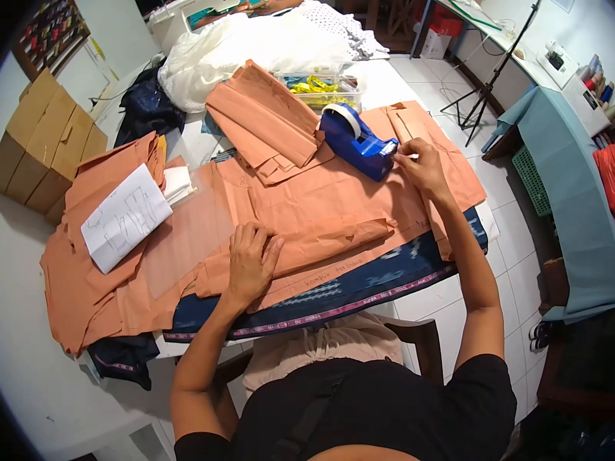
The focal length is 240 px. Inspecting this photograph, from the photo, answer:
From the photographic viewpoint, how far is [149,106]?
48.5cm

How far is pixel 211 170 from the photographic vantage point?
0.469m

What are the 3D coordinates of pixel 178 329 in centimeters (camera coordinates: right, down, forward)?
(-25.3, 18.9, 37.7)

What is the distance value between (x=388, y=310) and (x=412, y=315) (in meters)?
0.130

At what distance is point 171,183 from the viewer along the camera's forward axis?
450 mm

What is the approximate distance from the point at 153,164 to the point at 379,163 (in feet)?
1.583

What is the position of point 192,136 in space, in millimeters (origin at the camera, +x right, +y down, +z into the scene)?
(-291, -232, 507)

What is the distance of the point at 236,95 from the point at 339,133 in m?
0.262

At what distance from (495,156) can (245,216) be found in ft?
5.354

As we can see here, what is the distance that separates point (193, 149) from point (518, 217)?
1.836 m

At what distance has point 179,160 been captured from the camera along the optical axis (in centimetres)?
47.9

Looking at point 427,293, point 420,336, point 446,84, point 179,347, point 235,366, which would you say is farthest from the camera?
point 446,84

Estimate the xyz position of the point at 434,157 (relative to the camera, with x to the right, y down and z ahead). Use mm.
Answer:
(202, -118, 326)

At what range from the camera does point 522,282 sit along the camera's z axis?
1.018 m

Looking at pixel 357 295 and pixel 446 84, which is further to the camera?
pixel 446 84

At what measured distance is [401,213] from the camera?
412mm

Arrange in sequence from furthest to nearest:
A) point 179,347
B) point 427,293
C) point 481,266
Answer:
point 427,293 → point 179,347 → point 481,266

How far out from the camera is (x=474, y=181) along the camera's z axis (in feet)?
1.391

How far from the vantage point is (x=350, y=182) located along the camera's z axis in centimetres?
43.6

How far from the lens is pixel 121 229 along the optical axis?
36.6 cm

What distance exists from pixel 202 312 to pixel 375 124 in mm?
535

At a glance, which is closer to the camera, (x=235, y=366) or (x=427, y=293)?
(x=235, y=366)
